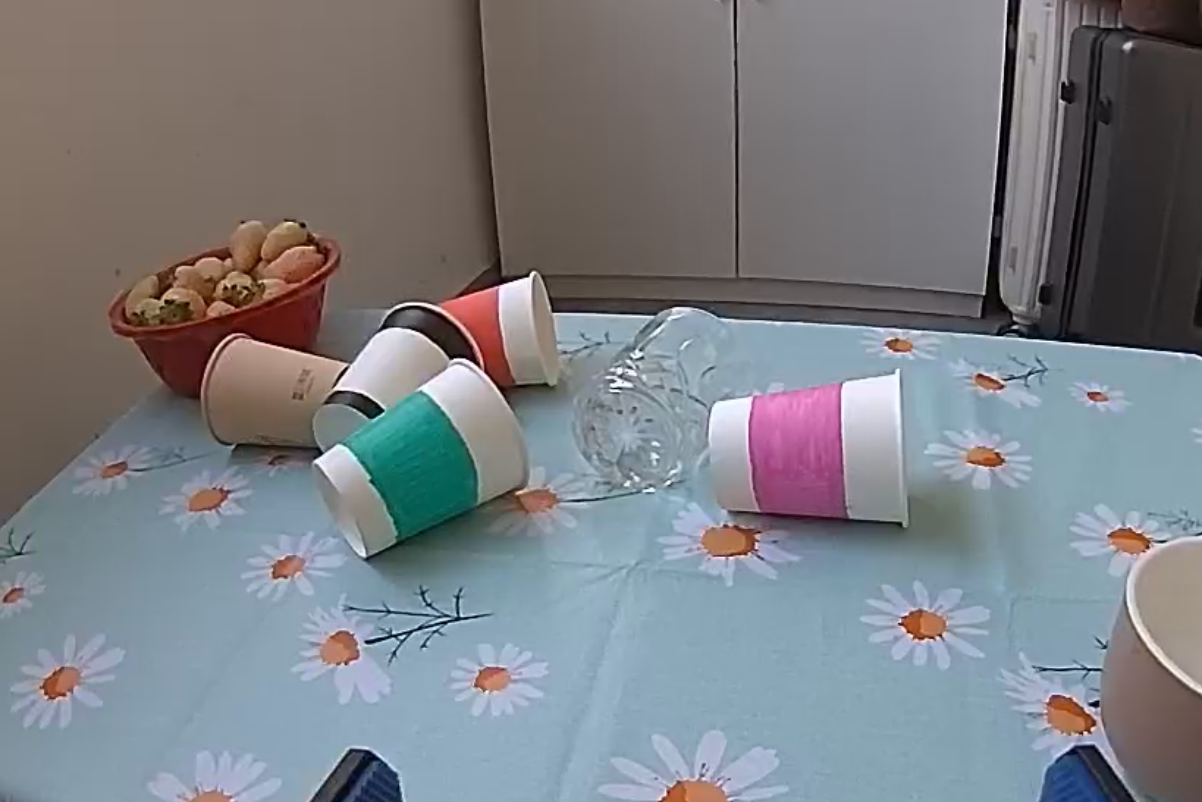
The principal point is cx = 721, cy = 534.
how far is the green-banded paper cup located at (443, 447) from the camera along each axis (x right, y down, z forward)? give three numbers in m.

(-0.127, -0.037, 0.412)

